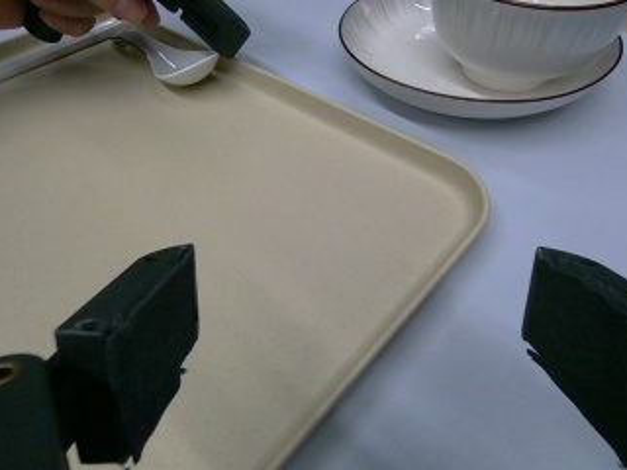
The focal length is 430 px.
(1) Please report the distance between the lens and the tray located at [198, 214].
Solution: Roughly 8.7 inches.
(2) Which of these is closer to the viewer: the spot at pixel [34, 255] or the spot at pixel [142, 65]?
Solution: The spot at pixel [34, 255] is closer.
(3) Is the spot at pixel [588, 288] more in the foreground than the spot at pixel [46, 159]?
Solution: Yep
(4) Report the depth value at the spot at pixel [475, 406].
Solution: Roughly 6.1 inches.
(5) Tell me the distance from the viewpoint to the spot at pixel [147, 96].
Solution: It's 11.6 inches away.
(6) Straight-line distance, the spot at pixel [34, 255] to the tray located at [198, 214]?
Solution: approx 3.2 inches
